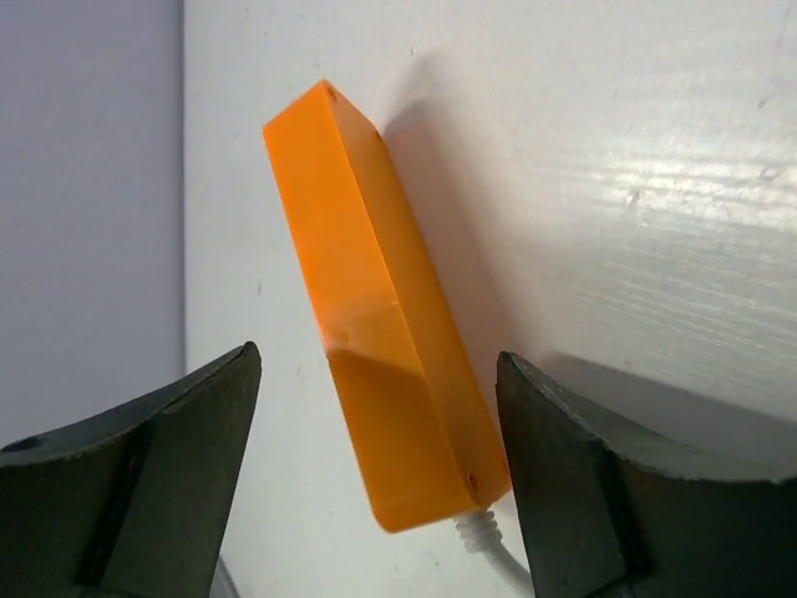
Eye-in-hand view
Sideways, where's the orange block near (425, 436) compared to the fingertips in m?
Looks like 0.015 m right.
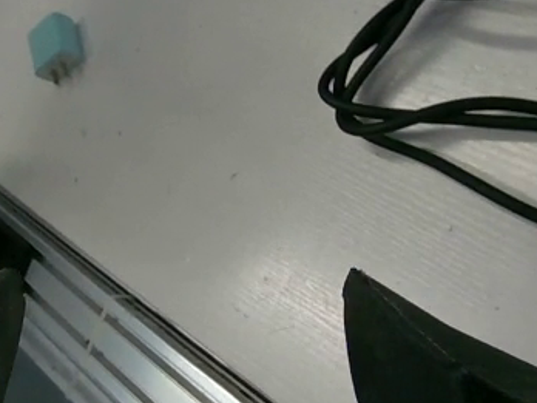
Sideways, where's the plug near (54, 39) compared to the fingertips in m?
Looks like 0.123 m left.
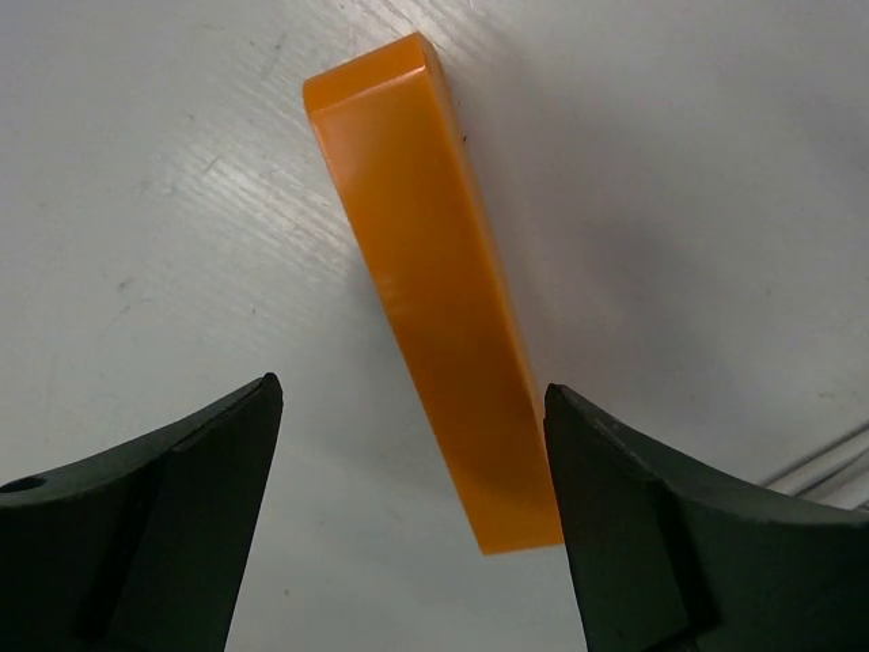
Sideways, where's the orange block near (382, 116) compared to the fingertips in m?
Looks like 0.007 m left.
